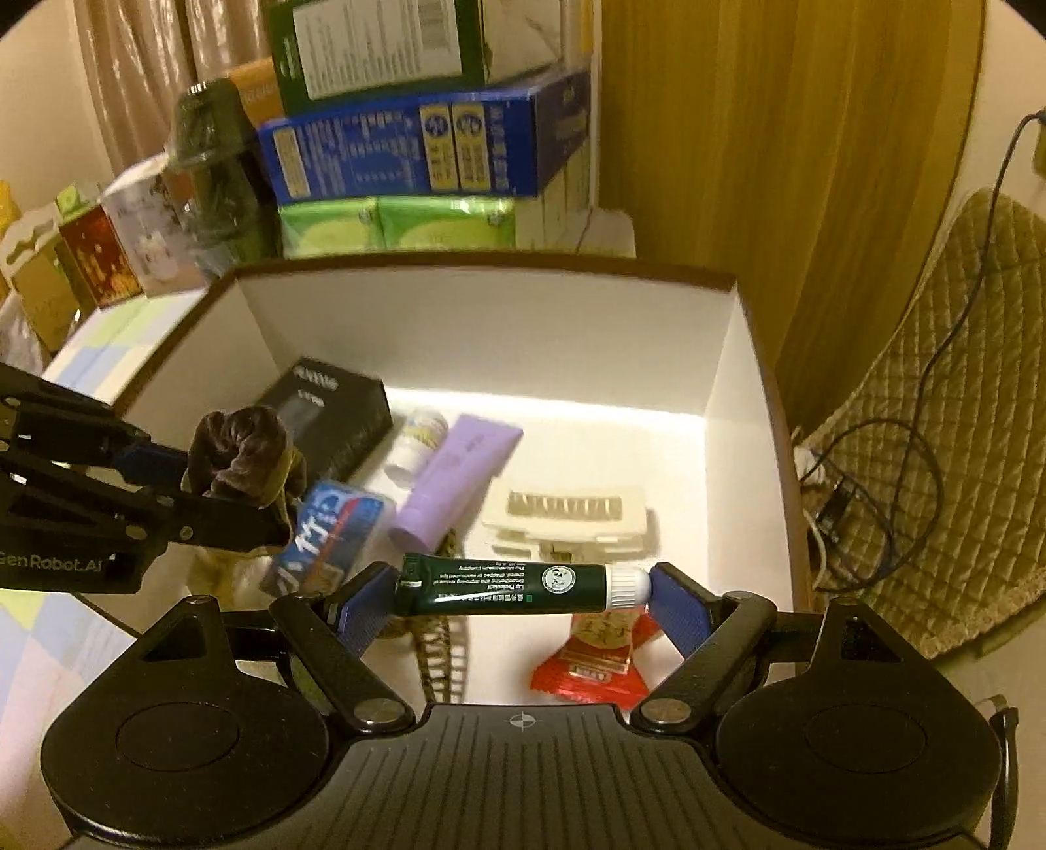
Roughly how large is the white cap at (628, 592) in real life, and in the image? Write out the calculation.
Actual size ≈ 1.2 cm
Edges: (628, 565), (628, 608)
Size in the image = 608 − 565 = 43 px
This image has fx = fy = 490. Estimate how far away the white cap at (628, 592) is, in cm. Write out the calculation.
Distance = focal length × actual size / size in the image = 490 × 1.2 / 43 = 13.7 cm
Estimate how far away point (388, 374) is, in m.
0.35
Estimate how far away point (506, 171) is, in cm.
34.2
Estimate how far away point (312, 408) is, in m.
0.29
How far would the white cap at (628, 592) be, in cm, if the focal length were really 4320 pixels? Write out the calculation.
Distance = focal length × actual size / size in the image = 4320 × 1.2 / 43 = 120.6 cm
